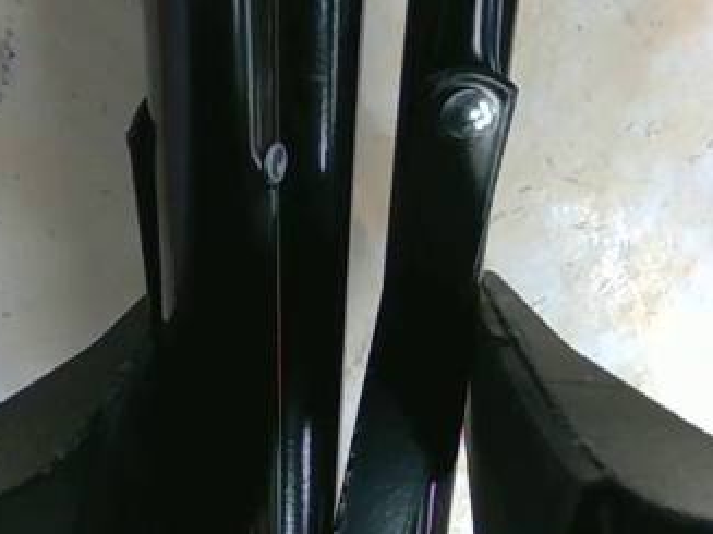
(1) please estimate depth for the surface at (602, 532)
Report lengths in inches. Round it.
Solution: About 3 inches from the camera.
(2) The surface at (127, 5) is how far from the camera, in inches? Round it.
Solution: 5 inches.
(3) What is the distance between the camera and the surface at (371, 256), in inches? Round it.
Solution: Estimated at 7 inches.
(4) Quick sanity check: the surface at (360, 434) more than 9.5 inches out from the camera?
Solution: Nope
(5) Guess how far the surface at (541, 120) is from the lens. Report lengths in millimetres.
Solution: Maybe 169 millimetres.
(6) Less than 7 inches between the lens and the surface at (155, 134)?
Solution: Yep
